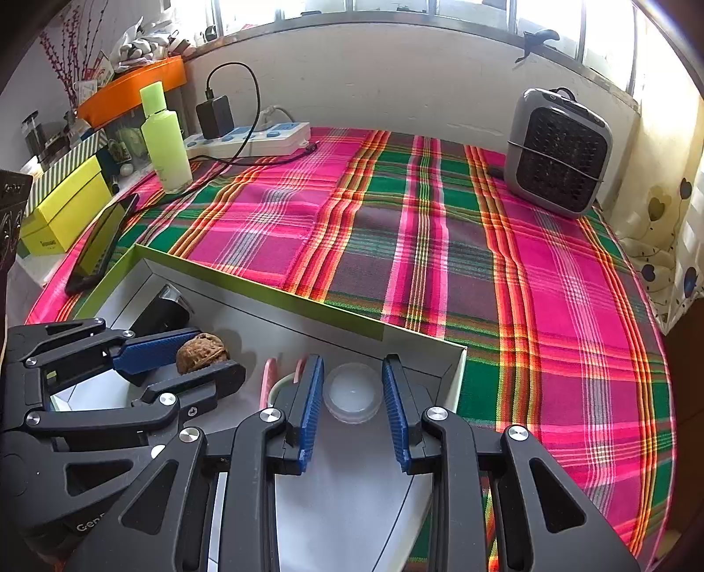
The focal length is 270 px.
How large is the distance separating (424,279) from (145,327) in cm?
18.3

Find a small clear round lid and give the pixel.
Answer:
[352,394]

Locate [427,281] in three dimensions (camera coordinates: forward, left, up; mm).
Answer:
(175, -51, 9)

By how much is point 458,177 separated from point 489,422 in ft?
0.840

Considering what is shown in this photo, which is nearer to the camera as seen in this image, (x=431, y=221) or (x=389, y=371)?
(x=389, y=371)

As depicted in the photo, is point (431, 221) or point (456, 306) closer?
point (456, 306)

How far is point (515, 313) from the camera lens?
0.156 meters

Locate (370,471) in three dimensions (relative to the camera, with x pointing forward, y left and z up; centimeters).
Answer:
(10.6, -0.9, -8.1)

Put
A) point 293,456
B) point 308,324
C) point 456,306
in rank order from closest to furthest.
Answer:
point 293,456 < point 308,324 < point 456,306

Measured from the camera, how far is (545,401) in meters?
0.118

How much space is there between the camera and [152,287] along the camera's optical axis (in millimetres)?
179

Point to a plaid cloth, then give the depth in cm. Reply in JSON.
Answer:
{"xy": [440, 220], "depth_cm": 21.6}

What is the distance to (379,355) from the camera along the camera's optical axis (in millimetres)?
136

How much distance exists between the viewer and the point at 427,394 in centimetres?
9.0

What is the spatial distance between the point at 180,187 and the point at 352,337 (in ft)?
1.022

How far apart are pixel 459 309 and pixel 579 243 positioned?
18.7 cm

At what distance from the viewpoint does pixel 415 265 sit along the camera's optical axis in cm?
18.4

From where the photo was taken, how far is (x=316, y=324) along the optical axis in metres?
0.136

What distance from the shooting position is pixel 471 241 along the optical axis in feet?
0.655
